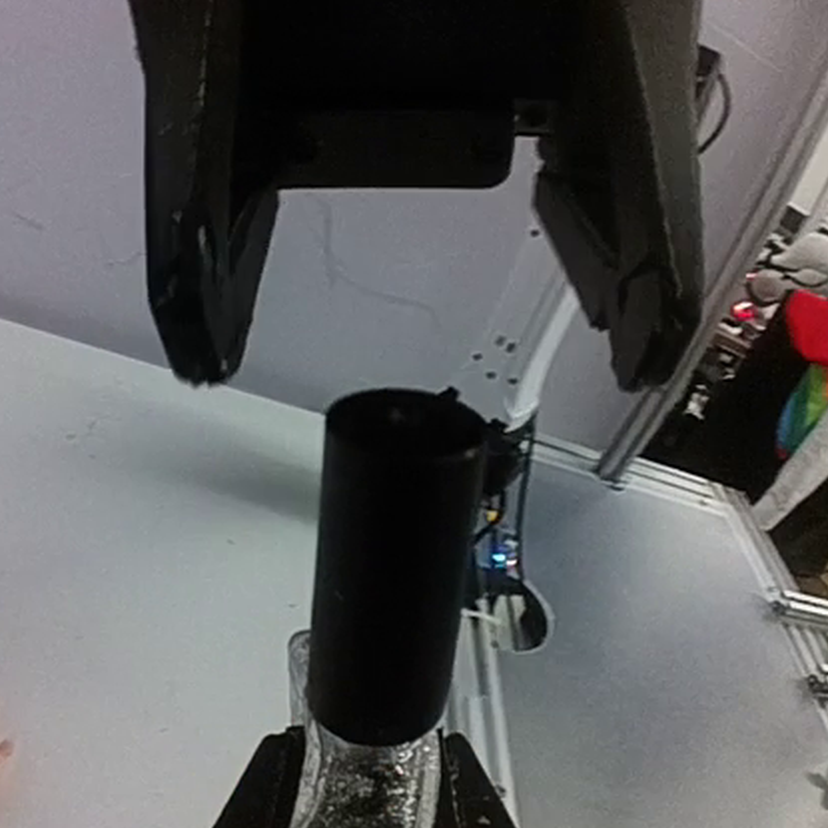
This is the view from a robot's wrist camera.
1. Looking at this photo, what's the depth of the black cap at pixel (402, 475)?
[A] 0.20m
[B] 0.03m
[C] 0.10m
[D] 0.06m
D
